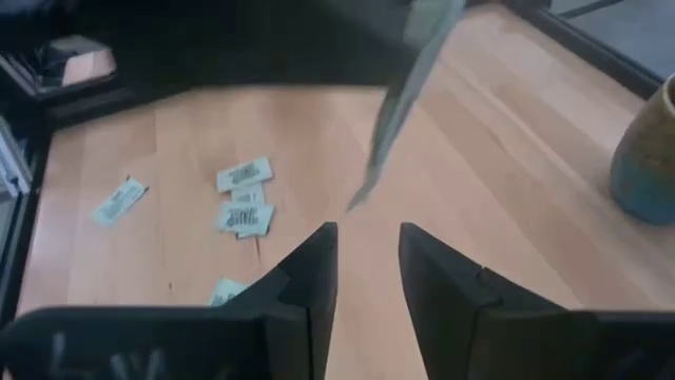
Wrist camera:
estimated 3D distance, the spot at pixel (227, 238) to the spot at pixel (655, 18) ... 283.6 cm.
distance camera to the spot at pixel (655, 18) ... 203.1 cm.
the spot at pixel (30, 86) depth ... 44.6 cm.
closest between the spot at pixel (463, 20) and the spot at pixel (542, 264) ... The spot at pixel (542, 264).
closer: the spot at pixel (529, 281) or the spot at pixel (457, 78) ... The spot at pixel (529, 281).
